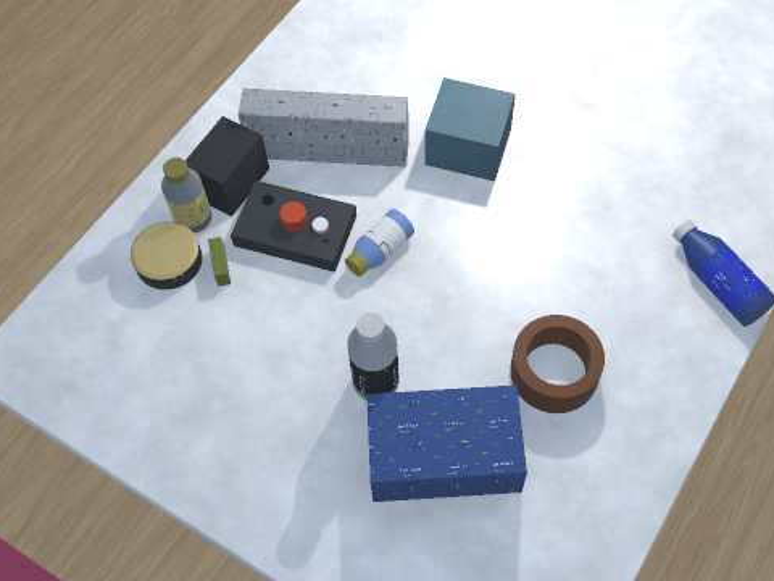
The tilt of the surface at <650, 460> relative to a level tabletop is 0°.
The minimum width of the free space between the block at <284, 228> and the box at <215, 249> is 0.5in.
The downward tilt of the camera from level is 61°.
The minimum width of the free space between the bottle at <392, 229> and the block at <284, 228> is 0.5in.
